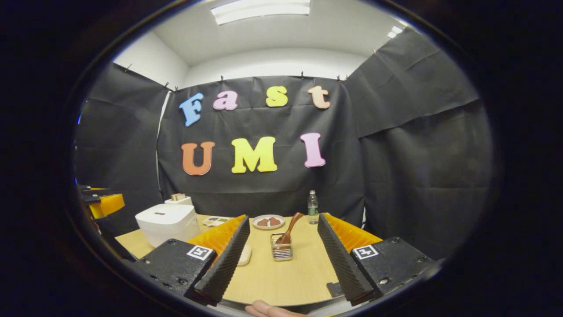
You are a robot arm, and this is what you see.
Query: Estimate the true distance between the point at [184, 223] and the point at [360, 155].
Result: Close to 126 centimetres.
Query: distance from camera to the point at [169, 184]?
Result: About 92 centimetres from the camera.
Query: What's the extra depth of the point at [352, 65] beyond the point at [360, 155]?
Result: Looks like 34 centimetres.
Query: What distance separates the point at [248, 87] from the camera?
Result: Maybe 109 centimetres.
